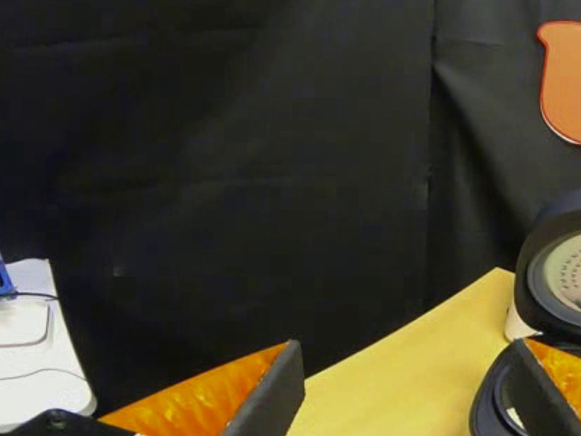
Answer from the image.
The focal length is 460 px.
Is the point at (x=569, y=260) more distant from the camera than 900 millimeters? no
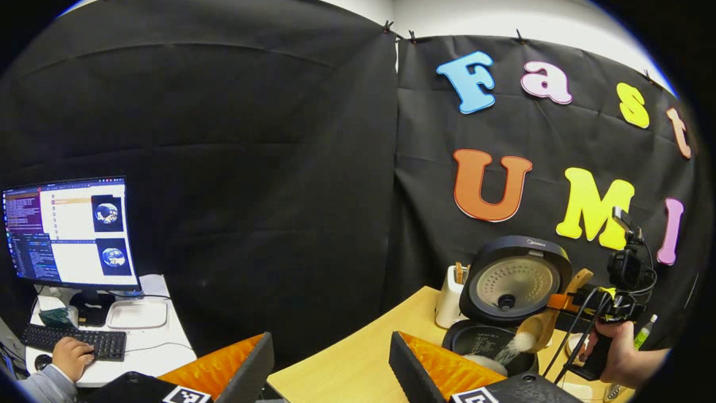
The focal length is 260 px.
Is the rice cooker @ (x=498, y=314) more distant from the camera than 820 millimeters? no
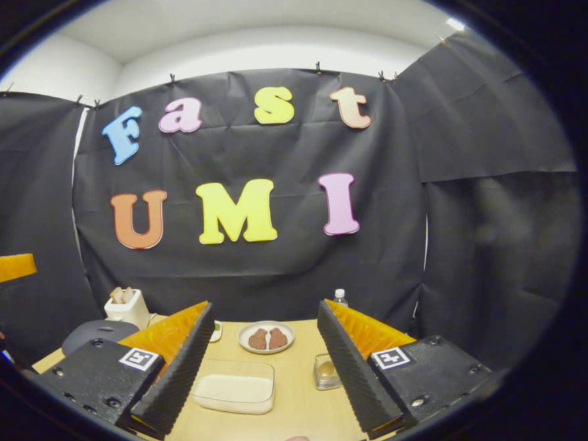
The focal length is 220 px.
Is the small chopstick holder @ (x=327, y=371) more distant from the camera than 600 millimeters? no
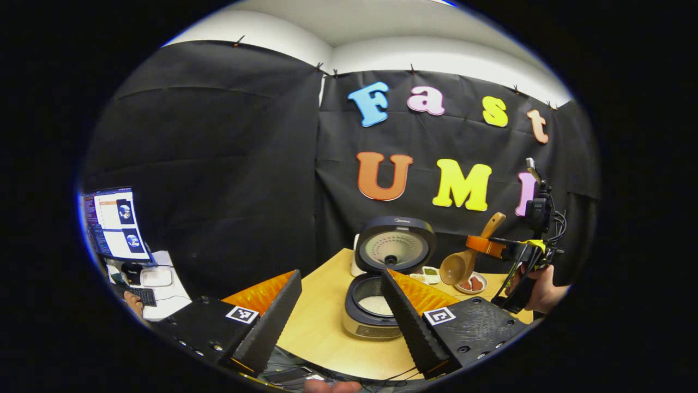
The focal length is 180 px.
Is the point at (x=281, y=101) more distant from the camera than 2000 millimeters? no
